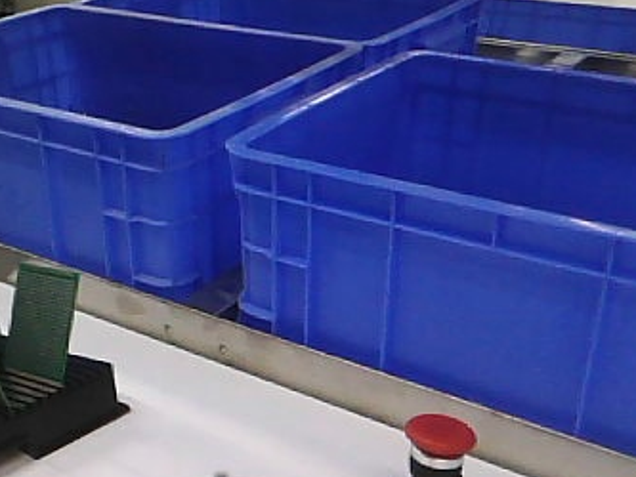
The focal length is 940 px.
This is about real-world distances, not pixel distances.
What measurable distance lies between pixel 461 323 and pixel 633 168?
30.1 centimetres

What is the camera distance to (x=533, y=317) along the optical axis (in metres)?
0.614

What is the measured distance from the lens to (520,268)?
1.985 ft

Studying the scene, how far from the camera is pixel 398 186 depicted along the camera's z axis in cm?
63.0

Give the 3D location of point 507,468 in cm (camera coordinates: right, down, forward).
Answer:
(12.6, 15.5, 64.7)

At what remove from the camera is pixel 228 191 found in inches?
31.27

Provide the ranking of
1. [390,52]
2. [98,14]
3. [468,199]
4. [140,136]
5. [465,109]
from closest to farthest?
[468,199] < [140,136] < [465,109] < [390,52] < [98,14]

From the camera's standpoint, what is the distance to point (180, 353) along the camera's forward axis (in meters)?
0.758

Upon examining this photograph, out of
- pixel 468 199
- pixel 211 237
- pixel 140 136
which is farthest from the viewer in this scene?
pixel 211 237

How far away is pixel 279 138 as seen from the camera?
29.36 inches

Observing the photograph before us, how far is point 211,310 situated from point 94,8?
1.746 feet

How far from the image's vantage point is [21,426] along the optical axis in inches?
22.56

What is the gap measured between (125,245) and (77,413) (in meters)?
0.201

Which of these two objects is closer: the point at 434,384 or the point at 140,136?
the point at 434,384

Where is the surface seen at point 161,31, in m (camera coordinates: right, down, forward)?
(-0.178, -0.236, 1.076)

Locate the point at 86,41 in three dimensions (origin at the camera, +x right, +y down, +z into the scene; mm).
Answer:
(-282, -241, 1142)

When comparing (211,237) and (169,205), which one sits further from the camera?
(211,237)

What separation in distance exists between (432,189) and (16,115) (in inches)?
14.81

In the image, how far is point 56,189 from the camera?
802 mm

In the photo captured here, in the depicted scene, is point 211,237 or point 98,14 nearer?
point 211,237

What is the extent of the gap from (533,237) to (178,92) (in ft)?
1.975

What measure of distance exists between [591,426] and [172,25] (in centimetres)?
66.2

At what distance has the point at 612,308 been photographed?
1.920 ft
